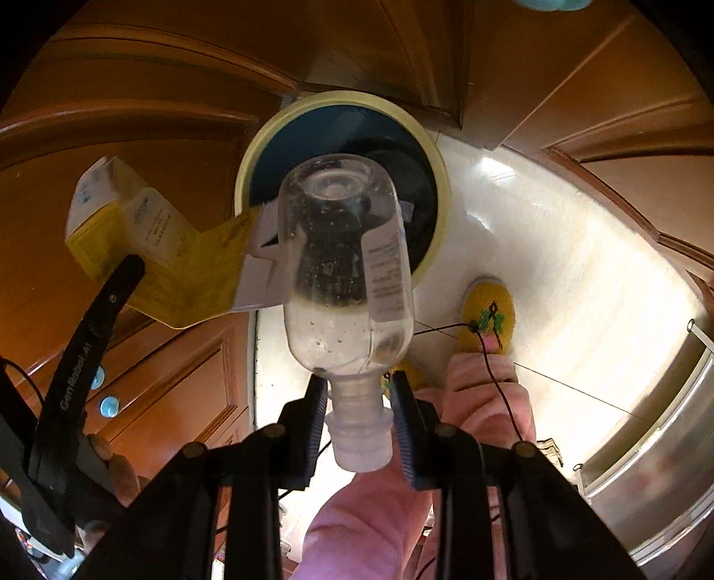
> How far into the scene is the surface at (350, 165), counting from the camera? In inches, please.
4.2
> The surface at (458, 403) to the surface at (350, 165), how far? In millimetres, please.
434
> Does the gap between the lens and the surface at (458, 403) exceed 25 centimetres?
yes
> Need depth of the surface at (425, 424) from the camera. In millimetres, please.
85
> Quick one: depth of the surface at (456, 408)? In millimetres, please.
427
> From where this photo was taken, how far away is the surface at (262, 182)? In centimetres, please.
29.9
